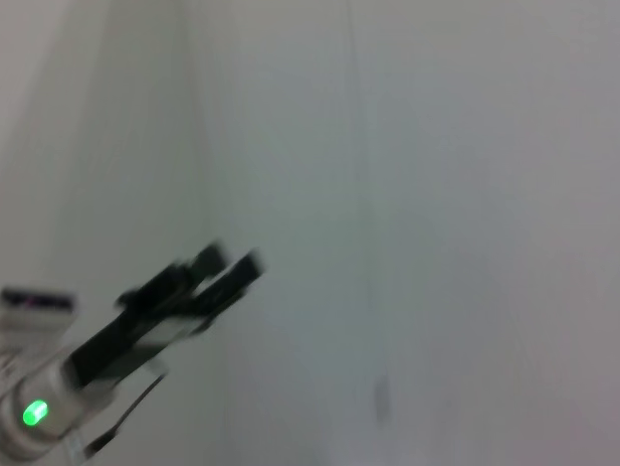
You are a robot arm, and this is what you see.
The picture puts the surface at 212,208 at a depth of 50.2 cm.
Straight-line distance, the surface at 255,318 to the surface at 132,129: 17.2 cm.
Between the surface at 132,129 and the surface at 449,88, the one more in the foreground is the surface at 449,88.
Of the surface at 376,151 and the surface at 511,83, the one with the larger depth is the surface at 376,151.
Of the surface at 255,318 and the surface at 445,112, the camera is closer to the surface at 445,112.
